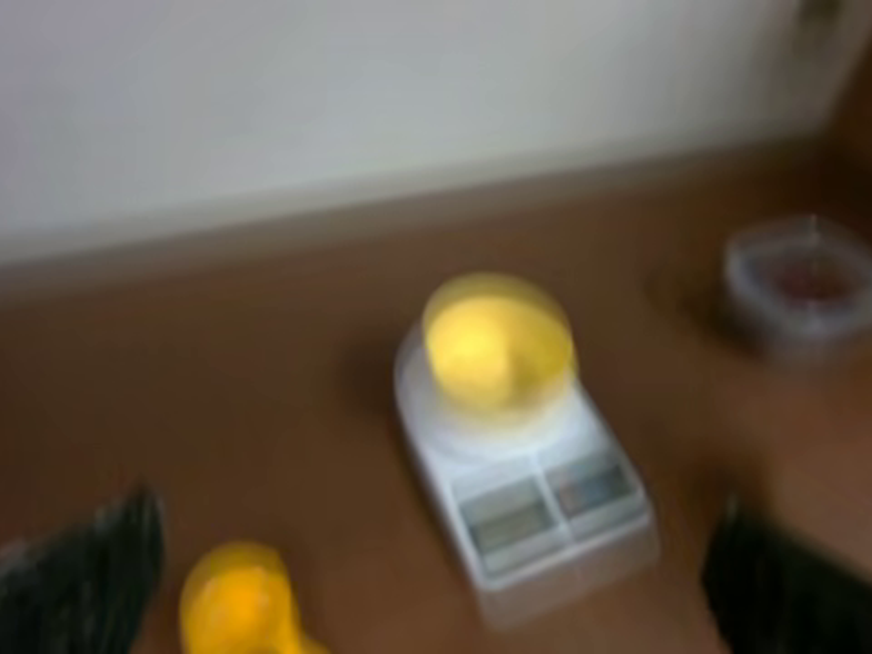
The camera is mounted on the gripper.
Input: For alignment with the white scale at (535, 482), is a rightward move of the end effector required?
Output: yep
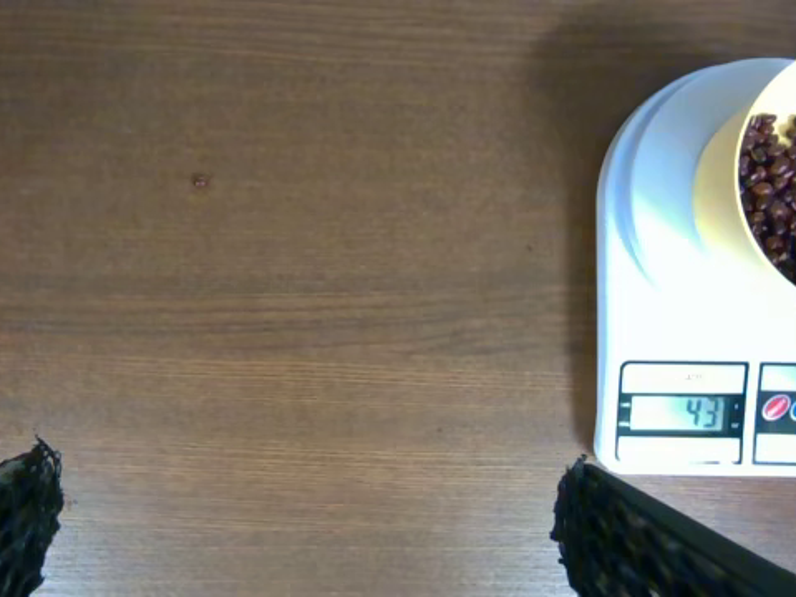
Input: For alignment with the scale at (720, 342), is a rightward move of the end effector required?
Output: yep
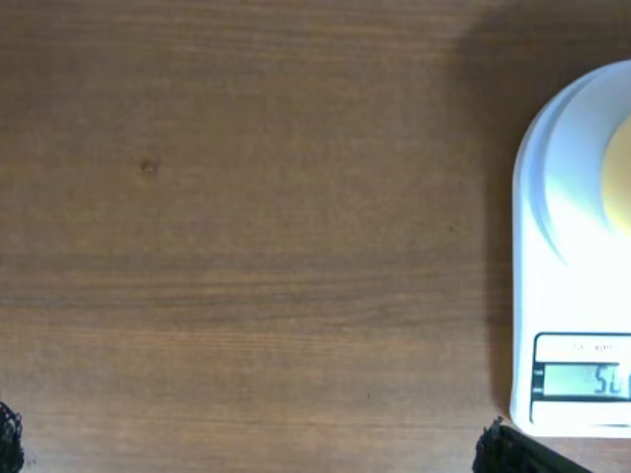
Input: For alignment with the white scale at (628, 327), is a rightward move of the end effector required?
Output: yep
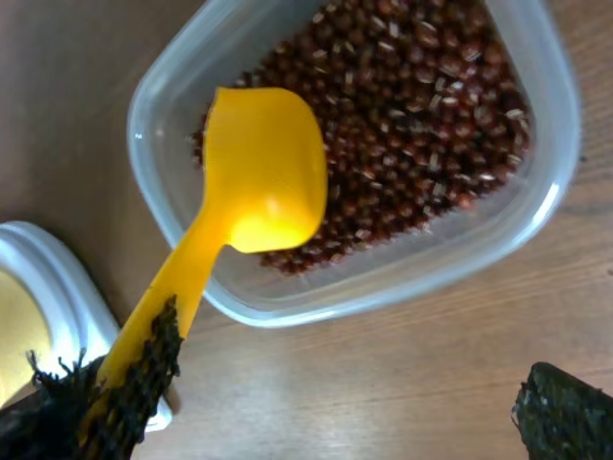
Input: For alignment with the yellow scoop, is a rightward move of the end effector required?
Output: nope
